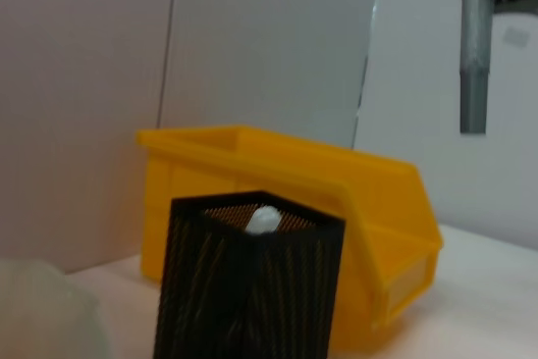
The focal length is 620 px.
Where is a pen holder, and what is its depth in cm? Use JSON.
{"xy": [248, 301], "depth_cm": 30.4}
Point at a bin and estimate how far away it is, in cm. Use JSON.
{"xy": [392, 238], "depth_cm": 52.0}
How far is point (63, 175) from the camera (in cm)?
47.0
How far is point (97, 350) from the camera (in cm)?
28.5
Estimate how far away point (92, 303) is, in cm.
33.2
